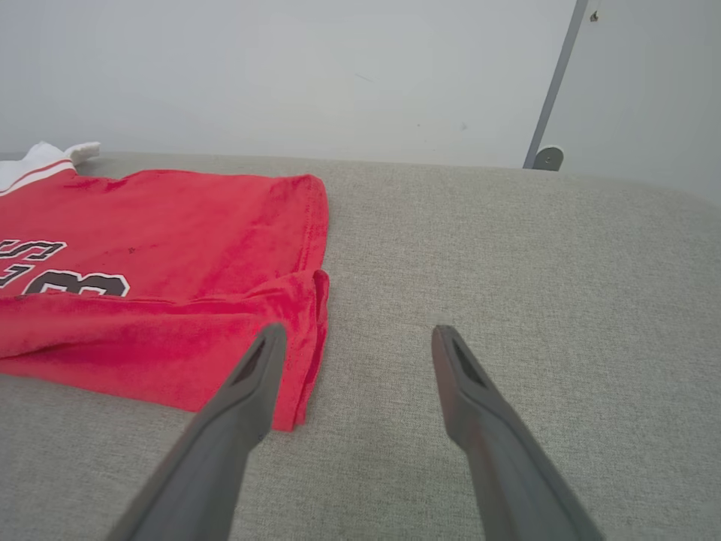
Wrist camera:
### Measure the straight-line distance from pixel (x=556, y=68) to pixel (x=560, y=451).
a. 467 millimeters
b. 252 millimeters
a

### Depth reading at pixel (x=534, y=317)?
a. 883 millimeters
b. 1654 millimeters
c. 471 millimeters
d. 252 millimeters
d

### Which one is deeper in the image, pixel (x=365, y=422) or pixel (x=411, y=80)?
a. pixel (x=411, y=80)
b. pixel (x=365, y=422)
a

